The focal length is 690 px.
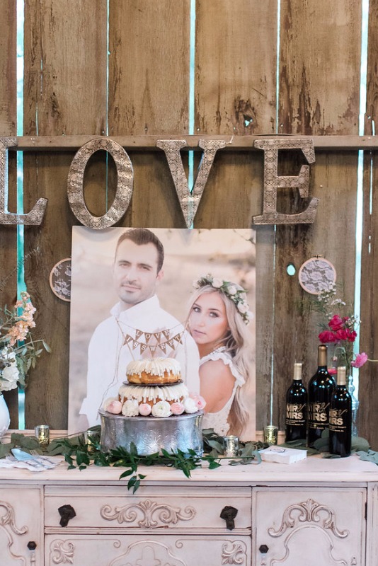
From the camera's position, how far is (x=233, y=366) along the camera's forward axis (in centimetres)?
262

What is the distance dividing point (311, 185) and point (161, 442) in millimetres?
1159

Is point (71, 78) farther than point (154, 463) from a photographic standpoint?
Yes

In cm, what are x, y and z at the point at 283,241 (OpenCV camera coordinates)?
(35, -15, 269)

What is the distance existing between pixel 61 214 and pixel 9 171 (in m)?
0.25

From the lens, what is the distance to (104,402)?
8.15 feet

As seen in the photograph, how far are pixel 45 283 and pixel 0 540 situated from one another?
98 centimetres

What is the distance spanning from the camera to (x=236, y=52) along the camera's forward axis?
2.72 meters

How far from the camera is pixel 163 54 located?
270 cm

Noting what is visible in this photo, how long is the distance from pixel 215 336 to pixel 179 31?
3.76ft

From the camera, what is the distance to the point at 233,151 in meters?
2.69

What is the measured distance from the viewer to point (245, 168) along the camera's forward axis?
2.70 metres

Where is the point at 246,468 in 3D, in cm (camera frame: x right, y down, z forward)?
(18, 58, 217)

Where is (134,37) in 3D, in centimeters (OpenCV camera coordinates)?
(-21, -91, 270)

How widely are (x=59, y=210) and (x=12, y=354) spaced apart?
0.62 meters

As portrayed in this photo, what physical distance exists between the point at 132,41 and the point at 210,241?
80 cm

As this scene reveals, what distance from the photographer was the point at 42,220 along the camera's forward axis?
259cm

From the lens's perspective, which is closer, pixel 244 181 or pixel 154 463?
pixel 154 463

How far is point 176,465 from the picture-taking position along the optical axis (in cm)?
211

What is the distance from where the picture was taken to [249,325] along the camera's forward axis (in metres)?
2.63
